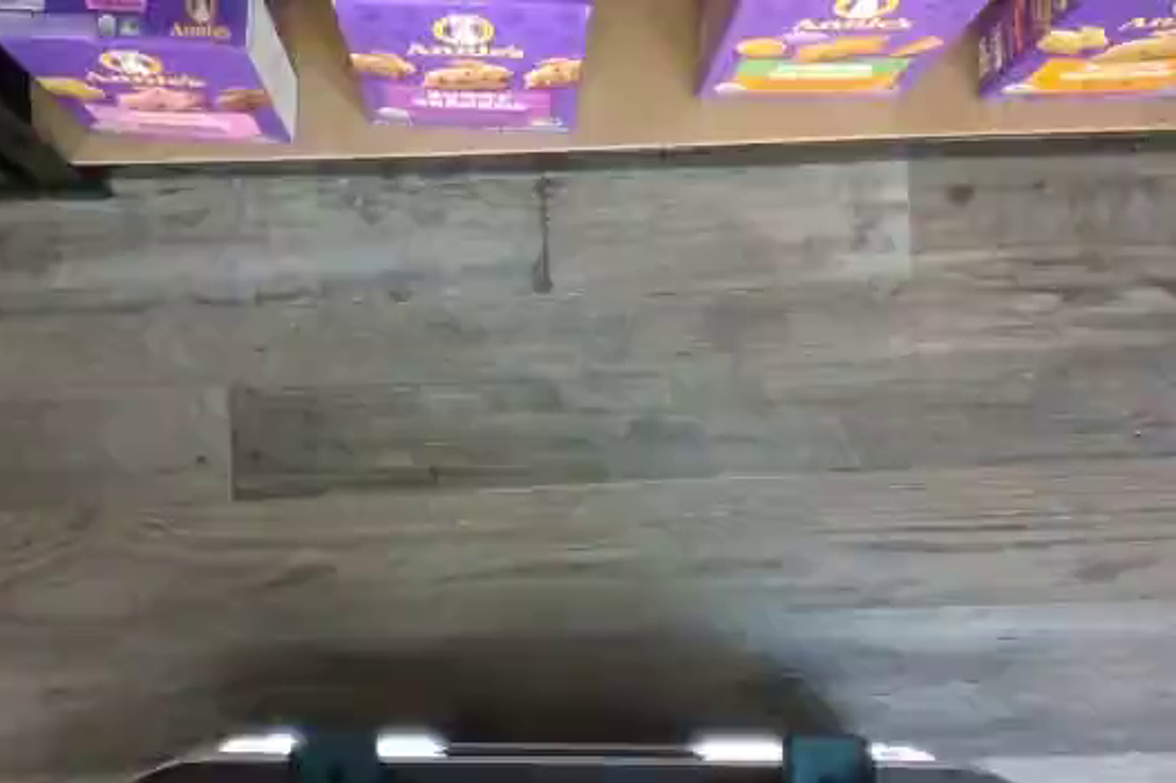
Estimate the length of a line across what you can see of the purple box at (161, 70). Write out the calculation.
Actual span ≈ 16.6 cm
Edges: (27, 70), (291, 70)
Apparent span = 291 − 27 = 264 px
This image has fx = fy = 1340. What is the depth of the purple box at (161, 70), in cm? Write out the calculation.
Depth = focal length × actual span ÷ apparent span = 1340 × 16.6 ÷ 264 = 84.3 cm
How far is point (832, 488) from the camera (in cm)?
97.9
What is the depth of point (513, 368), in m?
0.990
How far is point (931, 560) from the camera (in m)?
0.977
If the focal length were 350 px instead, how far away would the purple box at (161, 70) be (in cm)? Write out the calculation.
Depth = focal length × actual span ÷ apparent span = 350 × 16.6 ÷ 264 = 22.0 cm
